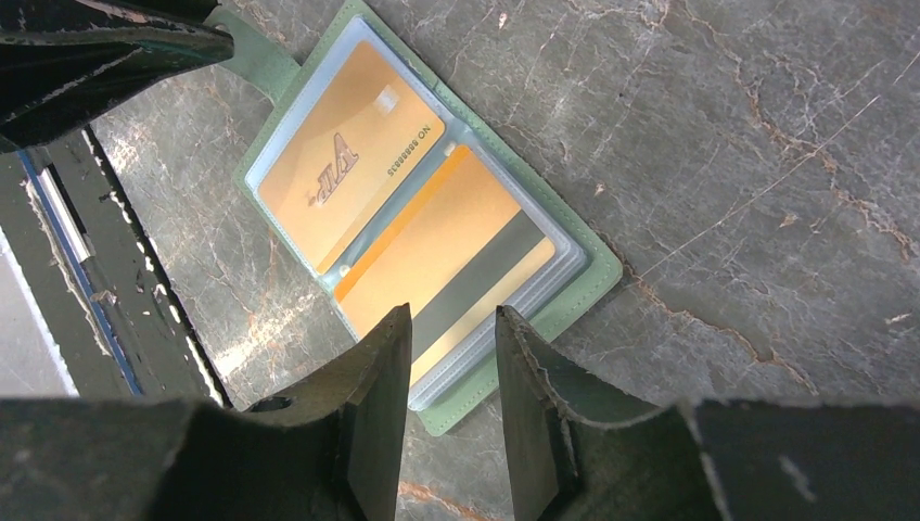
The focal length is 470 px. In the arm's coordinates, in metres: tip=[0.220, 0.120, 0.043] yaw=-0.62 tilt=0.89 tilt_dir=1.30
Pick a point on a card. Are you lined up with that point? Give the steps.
Card: at (366, 136)
Where the gripper would land, going straight down: (475, 305)
Error right in the image ≈ -0.050 m
Error up in the image ≈ 0.065 m
Image right, in the arm's axes = (cos(yaw), sin(yaw)) = (cos(-0.62), sin(-0.62)) = (0.814, -0.581)
Image up, in the arm's axes = (-sin(yaw), cos(yaw)) = (0.581, 0.814)
Move = error right × image right + error up × image up = -0.050 × (0.814, -0.581) + 0.065 × (0.581, 0.814) = (-0.003, 0.082) m
Goal = tip + move = (0.220, 0.120) + (-0.003, 0.082) = (0.217, 0.202) m
Length of the move = √((-0.003)² + 0.082²) = 0.082 m
Lined up (within 0.02 m)? 0.082 ≥ 0.02, so no
